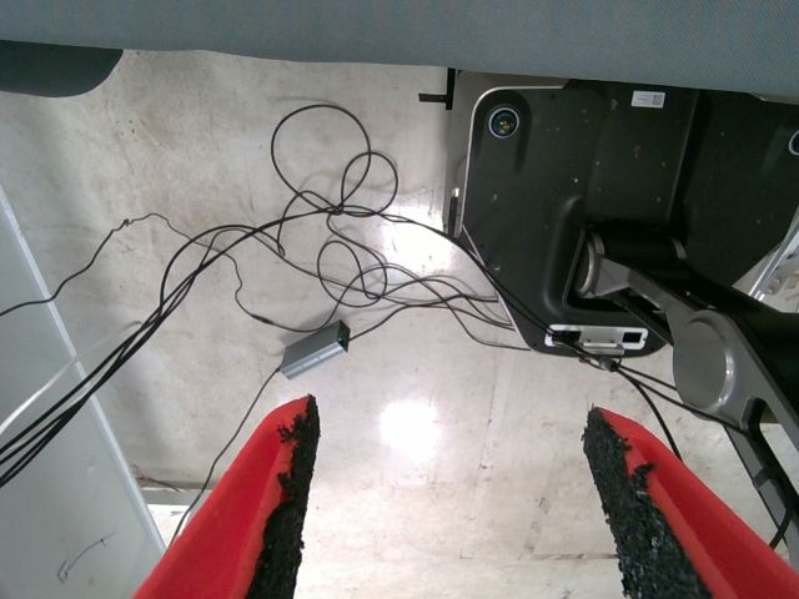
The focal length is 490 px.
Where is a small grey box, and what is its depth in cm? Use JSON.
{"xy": [315, 351], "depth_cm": 133.2}
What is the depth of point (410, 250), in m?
1.251
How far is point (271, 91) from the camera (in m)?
1.019
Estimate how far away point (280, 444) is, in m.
0.082
